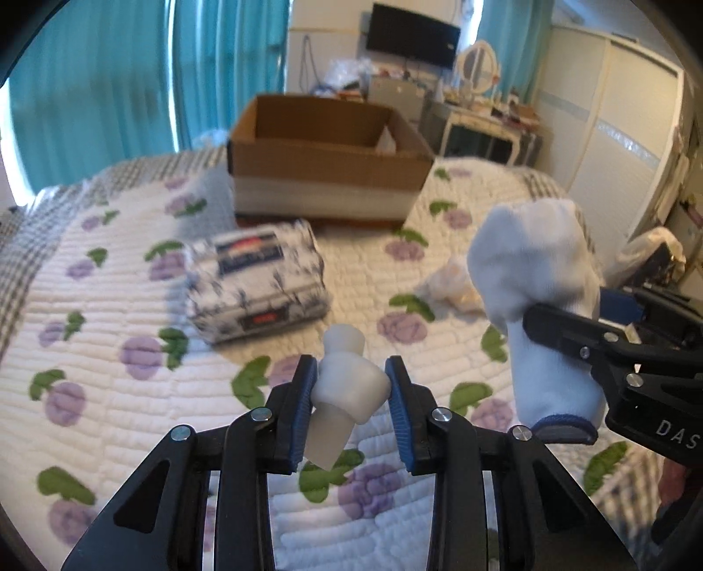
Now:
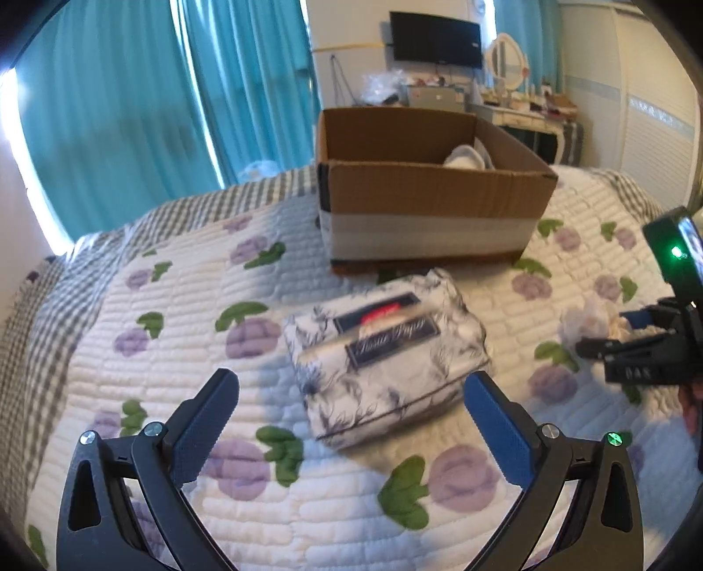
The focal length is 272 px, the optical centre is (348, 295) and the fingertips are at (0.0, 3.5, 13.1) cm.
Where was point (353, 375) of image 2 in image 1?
[219, 279]
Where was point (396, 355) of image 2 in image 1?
[249, 269]
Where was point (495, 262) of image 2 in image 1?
[374, 227]
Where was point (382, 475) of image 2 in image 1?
[237, 366]
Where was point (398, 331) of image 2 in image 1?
[255, 254]
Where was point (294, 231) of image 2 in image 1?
[216, 191]
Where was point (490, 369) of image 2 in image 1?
[322, 291]
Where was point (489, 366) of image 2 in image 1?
[322, 290]
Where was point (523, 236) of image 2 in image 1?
[400, 208]
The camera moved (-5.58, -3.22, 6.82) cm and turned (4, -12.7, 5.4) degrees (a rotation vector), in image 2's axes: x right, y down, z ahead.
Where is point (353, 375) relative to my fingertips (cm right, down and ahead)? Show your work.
In image 1: (219, 279)
Lens distortion: small
Corrected for the turn = (219, 279) rotated by (-4, 12.7, -5.4) degrees = (287, 307)
Disparity in y = 307 − 375 = -68 px
Pixels from centre = 307 − 295 = 12 px
Depth = (focal length × move down − pixels from centre × move ahead) / disparity = (272 × (-3.22) − 12 × 6.82) / (-68) = (-875.84 − 81.84) / (-68) = -957.68 / (-68) = 14.1 cm
Right of the camera ≈ 0.2 cm
Down from the camera ≈ 4.3 cm
Offset = (right, down, depth) − fingertips = (0.2, 4.3, 14.1) − (0.0, 3.5, 13.1) = (0.2, 0.8, 1.0) cm
Is that point where the fingertips would close? maybe
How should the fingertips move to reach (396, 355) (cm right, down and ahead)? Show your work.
In image 1: (249, 269)
Lens distortion: too large to triangulate
Depth ≈ 13.8 cm
Right of the camera = (x − centre x) × depth / focal length = (396 − 348) × 13.8 / 272 = 2.4 cm
Down from the camera = (y − centre y) × depth / focal length = (355 − 295) × 13.8 / 272 = 3.0 cm
Offset = (right, down, depth) − fingertips = (2.4, 3.0, 13.8) − (0.0, 3.5, 13.1) = (2.4, -0.5, 0.7) cm
Is that point where the fingertips would close? maybe
